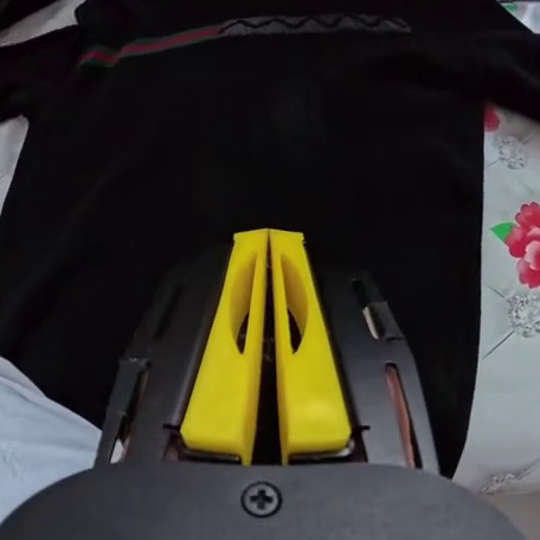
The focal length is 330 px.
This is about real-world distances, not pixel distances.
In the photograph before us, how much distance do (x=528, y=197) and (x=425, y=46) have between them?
0.17m

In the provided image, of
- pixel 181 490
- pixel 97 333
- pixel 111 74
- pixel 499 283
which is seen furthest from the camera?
pixel 111 74

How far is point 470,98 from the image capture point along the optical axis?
0.25 meters

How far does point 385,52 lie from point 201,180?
218 mm

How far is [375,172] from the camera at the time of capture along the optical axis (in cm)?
25.7

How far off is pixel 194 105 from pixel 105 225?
152mm

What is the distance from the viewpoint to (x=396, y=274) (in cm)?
24.1

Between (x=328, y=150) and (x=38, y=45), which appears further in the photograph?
(x=38, y=45)

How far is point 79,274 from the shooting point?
0.29m

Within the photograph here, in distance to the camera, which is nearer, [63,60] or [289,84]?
[289,84]

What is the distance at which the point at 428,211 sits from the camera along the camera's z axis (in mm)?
244

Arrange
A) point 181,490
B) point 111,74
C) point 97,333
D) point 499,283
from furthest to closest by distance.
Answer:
point 111,74 → point 97,333 → point 499,283 → point 181,490

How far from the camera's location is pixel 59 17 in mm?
444

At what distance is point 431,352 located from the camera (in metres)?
0.23

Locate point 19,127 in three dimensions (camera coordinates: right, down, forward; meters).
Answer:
(-0.383, -0.212, 0.386)

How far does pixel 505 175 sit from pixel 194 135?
0.29 meters

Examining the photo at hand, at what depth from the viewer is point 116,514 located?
4.3 centimetres

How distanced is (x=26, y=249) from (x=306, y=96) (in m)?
0.34

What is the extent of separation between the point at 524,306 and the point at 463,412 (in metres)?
0.10

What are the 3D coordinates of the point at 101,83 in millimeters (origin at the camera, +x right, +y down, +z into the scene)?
(-215, -236, 347)

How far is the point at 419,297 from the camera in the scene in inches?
9.25

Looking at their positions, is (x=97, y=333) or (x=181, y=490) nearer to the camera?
(x=181, y=490)

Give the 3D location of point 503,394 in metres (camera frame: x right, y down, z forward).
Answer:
(0.180, 0.099, 0.212)
